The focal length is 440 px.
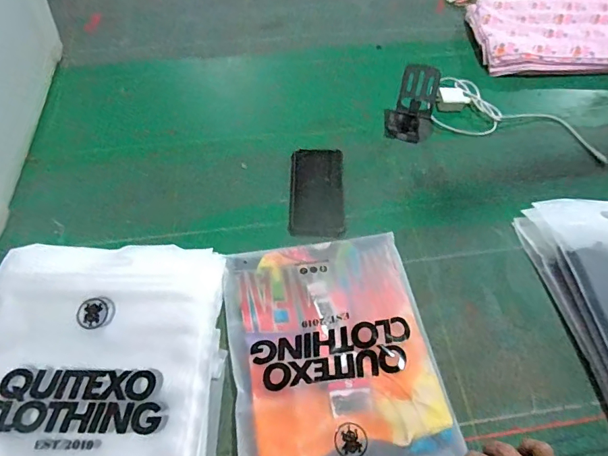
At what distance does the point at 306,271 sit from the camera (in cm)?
59.1

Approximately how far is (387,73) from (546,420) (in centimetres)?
63.6

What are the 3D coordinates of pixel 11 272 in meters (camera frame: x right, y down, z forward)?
(-0.356, 0.055, 0.539)

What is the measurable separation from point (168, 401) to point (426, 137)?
0.575 meters

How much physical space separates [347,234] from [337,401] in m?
0.235

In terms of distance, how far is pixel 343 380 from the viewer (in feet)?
1.662

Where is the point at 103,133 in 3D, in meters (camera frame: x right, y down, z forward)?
(-0.330, -0.155, 0.730)

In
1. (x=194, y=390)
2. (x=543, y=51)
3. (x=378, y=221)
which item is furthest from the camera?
(x=543, y=51)

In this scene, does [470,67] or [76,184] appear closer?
[76,184]

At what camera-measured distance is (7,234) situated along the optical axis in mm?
660

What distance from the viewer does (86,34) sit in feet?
2.992

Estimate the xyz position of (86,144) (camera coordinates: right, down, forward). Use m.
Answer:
(-0.351, -0.135, 0.716)

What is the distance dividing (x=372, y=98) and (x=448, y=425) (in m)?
0.561

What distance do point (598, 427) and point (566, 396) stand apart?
4.1cm

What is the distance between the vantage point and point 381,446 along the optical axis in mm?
472

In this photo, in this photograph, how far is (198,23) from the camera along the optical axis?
0.941 m

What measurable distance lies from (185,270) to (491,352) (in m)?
0.399

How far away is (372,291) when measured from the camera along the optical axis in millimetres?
577

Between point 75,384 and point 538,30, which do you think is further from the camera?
point 538,30

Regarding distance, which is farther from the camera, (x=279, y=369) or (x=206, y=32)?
(x=206, y=32)

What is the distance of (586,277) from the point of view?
536mm

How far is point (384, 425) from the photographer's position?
1.594ft

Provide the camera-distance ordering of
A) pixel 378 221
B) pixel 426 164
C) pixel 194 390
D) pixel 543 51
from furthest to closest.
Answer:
pixel 543 51, pixel 426 164, pixel 378 221, pixel 194 390
